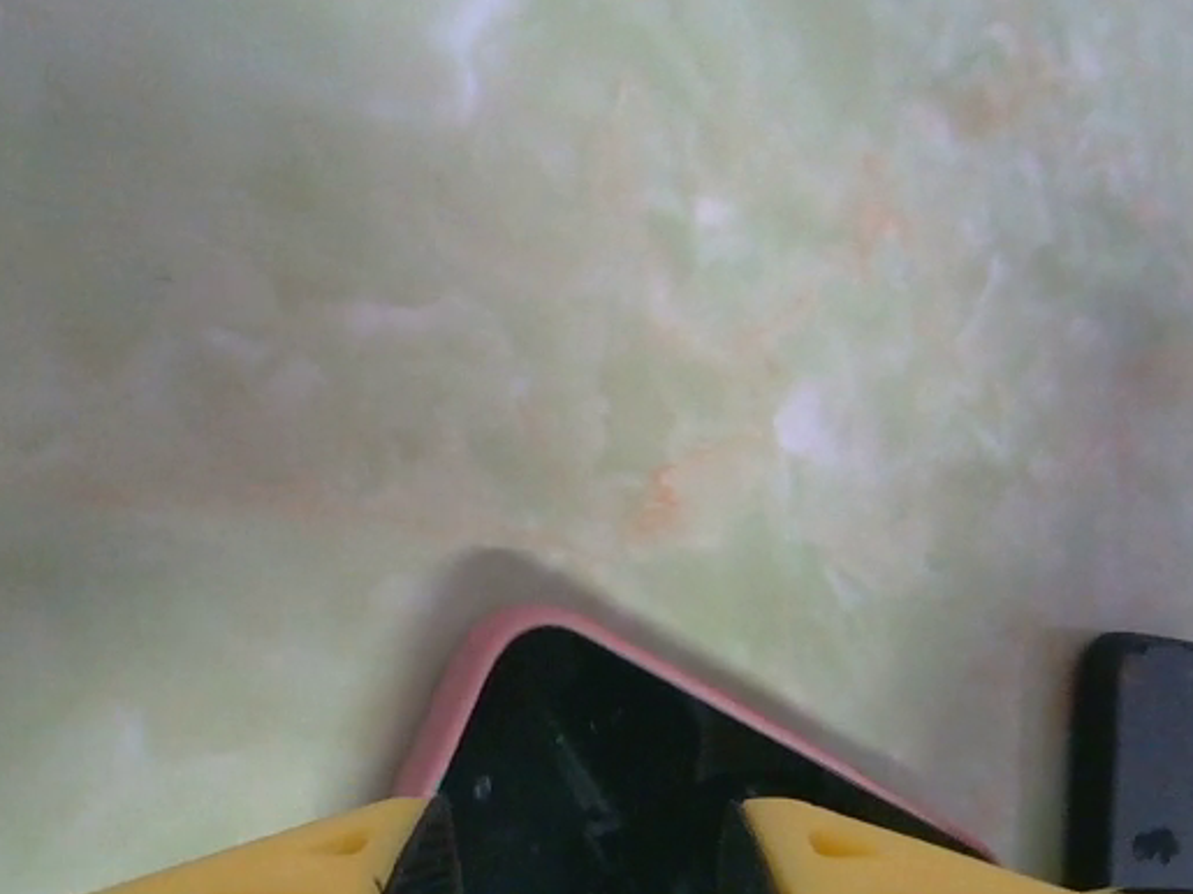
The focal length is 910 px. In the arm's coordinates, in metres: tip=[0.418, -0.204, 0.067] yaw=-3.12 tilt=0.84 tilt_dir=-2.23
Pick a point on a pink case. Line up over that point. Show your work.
Pink case: pixel (499, 656)
Where the gripper would land: (407, 730)
Offset right in the image ≈ 0.011 m
Offset up in the image ≈ 0.011 m
Image right, in the arm's axes = (cos(yaw), sin(yaw)) = (cos(-3.12), sin(-3.12)) = (-1.000, -0.022)
Image up, in the arm's axes = (-sin(yaw), cos(yaw)) = (0.022, -1.000)
Move = offset right · image right + offset up · image up = 0.011 · (-1.000, -0.022) + 0.011 · (0.022, -1.000) = (-0.011, -0.011) m
Goal = tip + move = (0.418, -0.204) + (-0.011, -0.011) = (0.407, -0.215) m
Length of the move = √((-0.011)² + (-0.011)²) = 0.016 m
Already lined up (within 0.02 m)? 0.016 < 0.02, so yes
